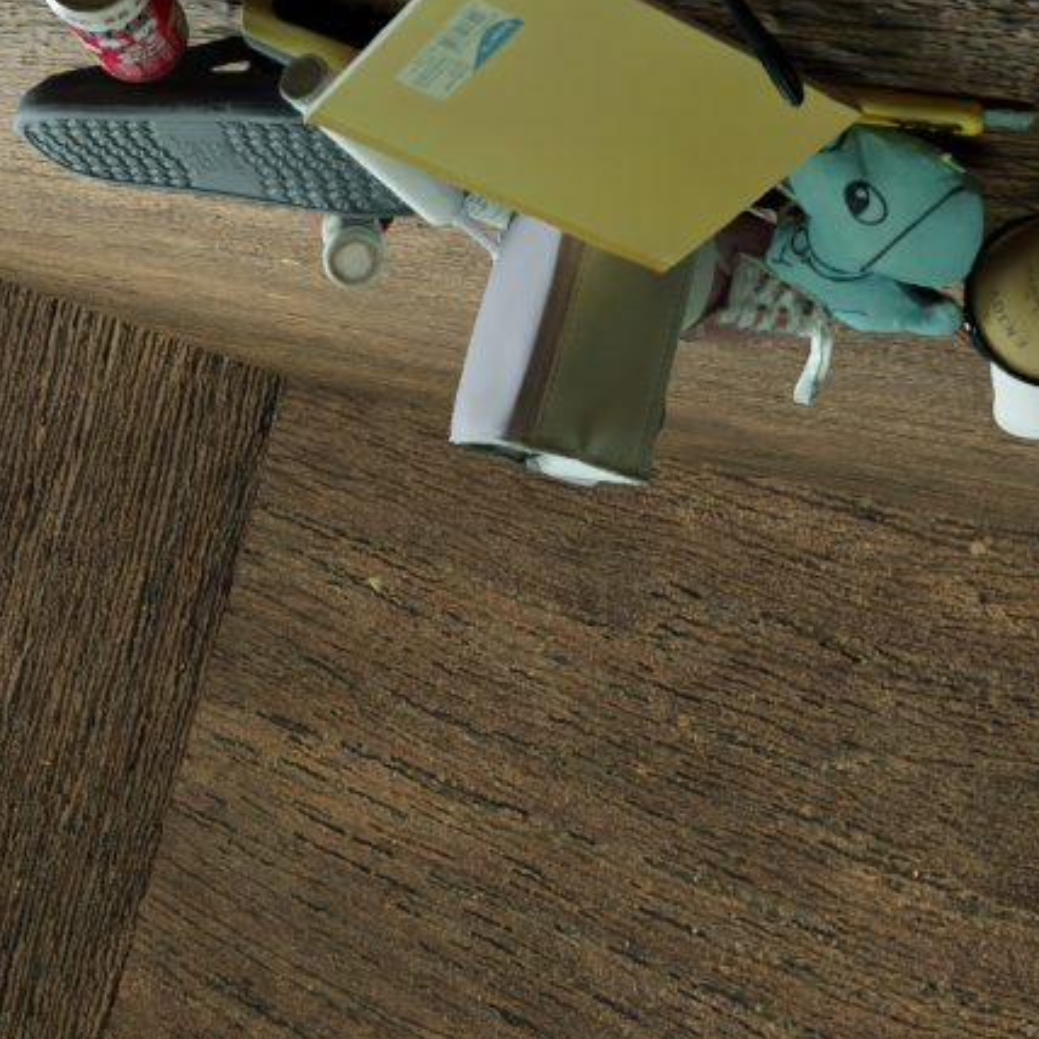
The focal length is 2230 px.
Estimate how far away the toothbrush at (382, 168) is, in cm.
115.0
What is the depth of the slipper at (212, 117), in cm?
121.3
